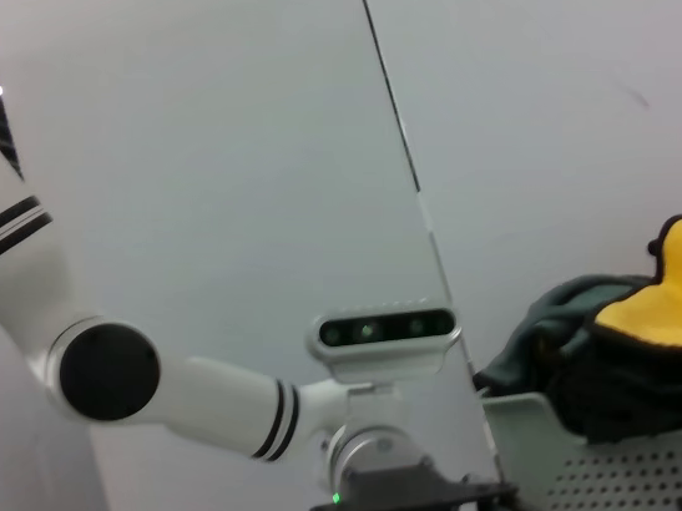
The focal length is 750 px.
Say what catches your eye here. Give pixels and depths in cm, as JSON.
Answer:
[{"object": "towel", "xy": [658, 317], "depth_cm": 55.4}, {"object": "grey perforated storage box", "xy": [622, 482], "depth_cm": 51.5}]

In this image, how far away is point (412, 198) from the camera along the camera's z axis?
749mm

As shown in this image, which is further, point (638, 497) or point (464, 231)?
point (464, 231)

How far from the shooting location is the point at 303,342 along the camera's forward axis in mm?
749

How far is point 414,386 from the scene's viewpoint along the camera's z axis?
2.477 ft

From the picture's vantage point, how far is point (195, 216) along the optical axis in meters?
0.76

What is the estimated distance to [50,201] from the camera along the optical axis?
758 millimetres

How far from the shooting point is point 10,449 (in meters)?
0.96

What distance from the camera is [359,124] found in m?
0.76

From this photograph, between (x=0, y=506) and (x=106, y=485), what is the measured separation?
0.998ft

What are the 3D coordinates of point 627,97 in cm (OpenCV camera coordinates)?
(27.6, -15.2, 74.0)

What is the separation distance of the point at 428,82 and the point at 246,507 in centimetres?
45.9

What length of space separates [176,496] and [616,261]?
1.601 feet

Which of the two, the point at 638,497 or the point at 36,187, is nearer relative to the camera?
the point at 638,497

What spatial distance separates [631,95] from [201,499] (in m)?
0.58

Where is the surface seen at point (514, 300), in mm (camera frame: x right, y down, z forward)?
(168, 44, 737)

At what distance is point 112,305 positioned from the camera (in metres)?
0.76
